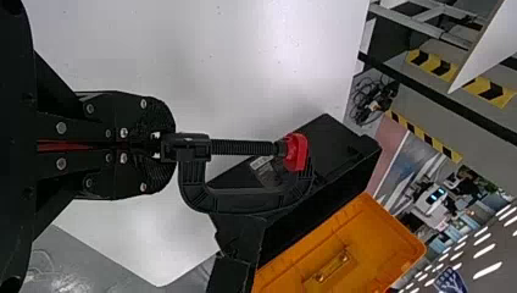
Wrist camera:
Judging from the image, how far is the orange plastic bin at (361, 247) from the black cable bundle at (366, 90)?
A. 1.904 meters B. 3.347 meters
A.
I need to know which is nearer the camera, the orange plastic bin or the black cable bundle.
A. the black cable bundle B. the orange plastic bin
B.
